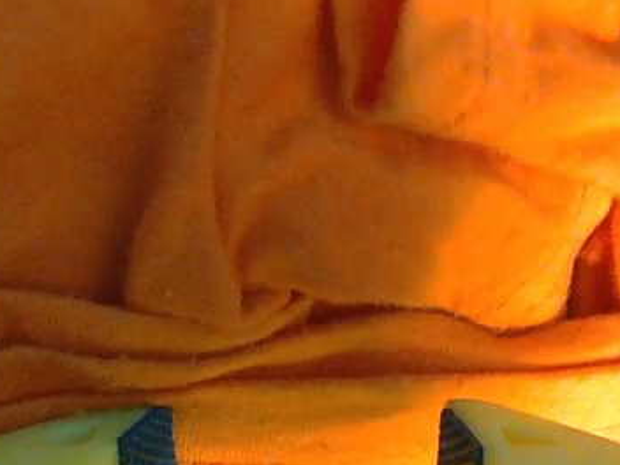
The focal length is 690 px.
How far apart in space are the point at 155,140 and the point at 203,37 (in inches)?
0.54

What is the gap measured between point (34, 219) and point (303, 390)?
4.3 cm

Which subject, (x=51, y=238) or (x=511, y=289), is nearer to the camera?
(x=51, y=238)

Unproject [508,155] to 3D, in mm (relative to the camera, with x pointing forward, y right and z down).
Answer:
(101, 29, -11)

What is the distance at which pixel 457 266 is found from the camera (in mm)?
102

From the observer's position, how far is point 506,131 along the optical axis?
0.098 m

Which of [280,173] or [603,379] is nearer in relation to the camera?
[280,173]

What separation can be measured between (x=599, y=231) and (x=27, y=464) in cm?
9.3

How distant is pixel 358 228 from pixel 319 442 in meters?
0.032

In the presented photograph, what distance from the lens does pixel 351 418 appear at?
3.98 inches

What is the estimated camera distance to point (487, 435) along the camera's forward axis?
0.261 feet

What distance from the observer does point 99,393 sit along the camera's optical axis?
8.5 cm

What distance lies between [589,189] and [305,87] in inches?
1.96

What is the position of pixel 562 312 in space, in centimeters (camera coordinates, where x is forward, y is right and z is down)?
(11.8, 4.2, 1.3)

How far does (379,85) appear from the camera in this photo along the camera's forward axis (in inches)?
3.53

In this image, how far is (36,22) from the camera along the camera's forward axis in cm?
7.5

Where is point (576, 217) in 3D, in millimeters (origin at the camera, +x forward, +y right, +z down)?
(108, 42, -2)

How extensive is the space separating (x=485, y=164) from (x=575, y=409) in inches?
1.91

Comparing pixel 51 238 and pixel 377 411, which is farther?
pixel 377 411

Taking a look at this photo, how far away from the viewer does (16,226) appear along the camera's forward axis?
80 mm

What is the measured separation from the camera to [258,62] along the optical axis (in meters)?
0.086
